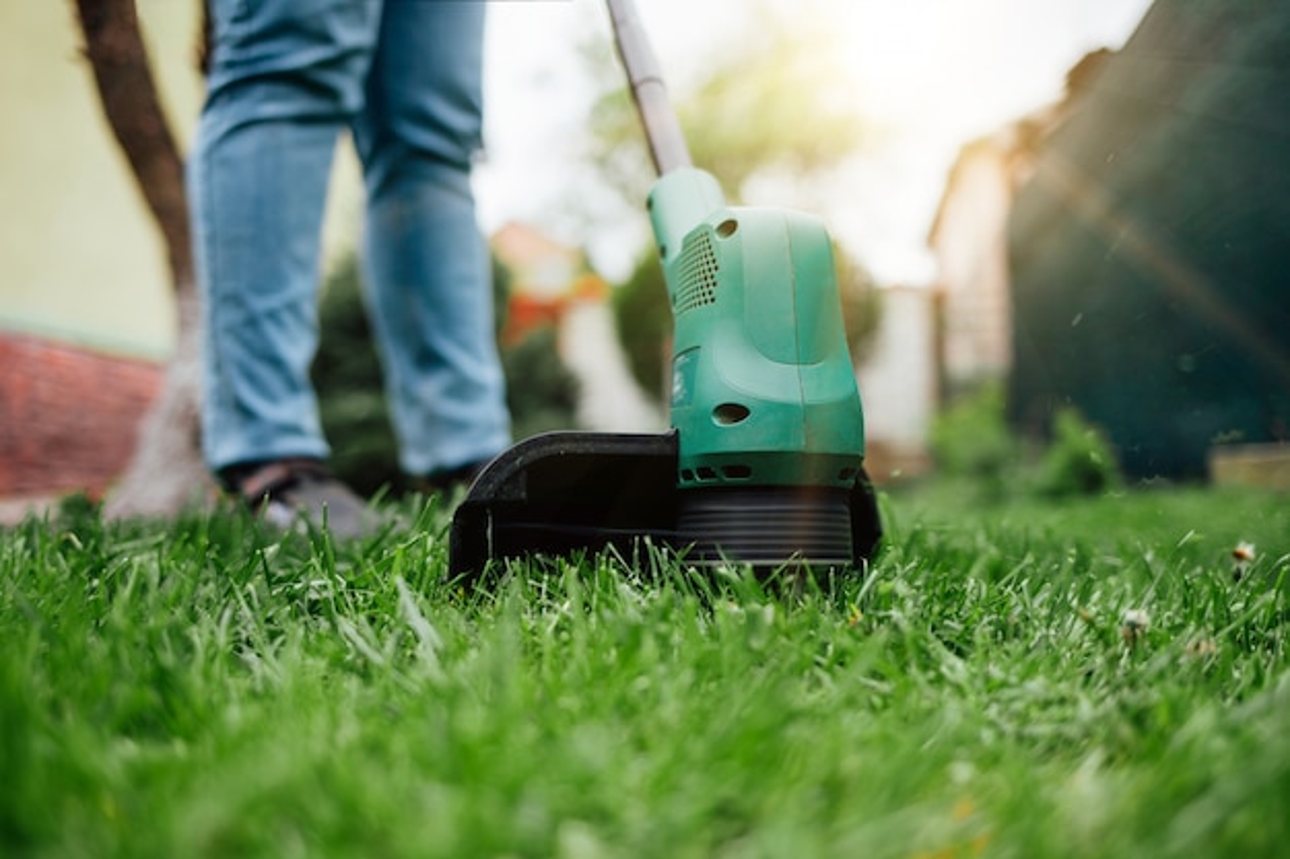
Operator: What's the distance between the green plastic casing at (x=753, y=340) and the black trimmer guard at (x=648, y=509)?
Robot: 138mm
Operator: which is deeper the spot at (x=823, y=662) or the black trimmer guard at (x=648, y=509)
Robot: the black trimmer guard at (x=648, y=509)
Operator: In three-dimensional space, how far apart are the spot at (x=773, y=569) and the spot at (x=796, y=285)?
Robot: 190mm
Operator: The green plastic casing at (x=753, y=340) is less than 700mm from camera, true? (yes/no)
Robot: no
